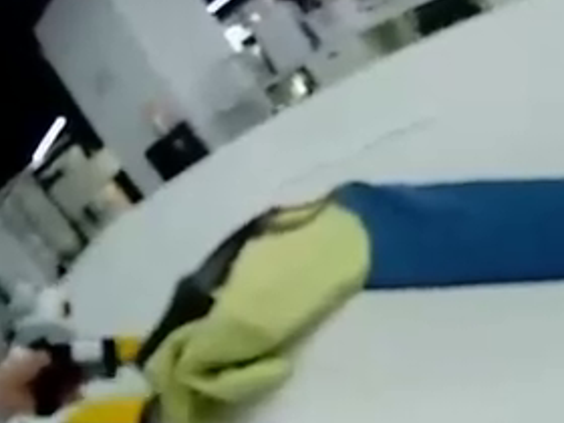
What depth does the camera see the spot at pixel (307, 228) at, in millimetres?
The camera is 527 mm from the spot at pixel (307, 228).
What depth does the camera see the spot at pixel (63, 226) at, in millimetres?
The camera is 6196 mm from the spot at pixel (63, 226).
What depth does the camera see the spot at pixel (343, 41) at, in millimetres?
The camera is 2425 mm from the spot at pixel (343, 41).
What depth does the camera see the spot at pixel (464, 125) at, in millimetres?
The camera is 491 mm from the spot at pixel (464, 125).
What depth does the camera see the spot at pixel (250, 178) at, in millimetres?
The camera is 929 mm from the spot at pixel (250, 178).
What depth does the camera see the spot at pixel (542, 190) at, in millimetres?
The camera is 301 mm from the spot at pixel (542, 190).
